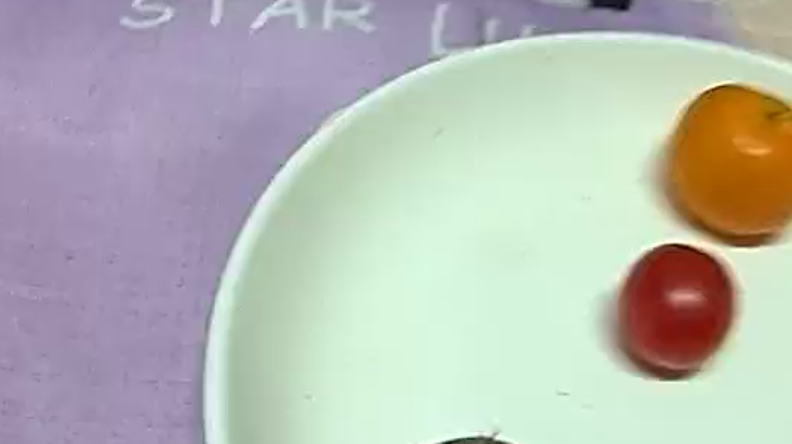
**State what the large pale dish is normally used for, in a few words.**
Holding or serving food

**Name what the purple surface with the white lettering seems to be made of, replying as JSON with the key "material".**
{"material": "fabric"}

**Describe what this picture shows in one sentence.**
A pale plate holding a shiny orange fruit and a smaller red one sits on a purple cloth with white lettering, with part of a dark object at the bottom edge.

**how wide would u say the cherry tomato seen at <675, 310> is
(in cm) Number only.**
2.9

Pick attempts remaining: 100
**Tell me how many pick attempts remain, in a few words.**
100 pick attempts

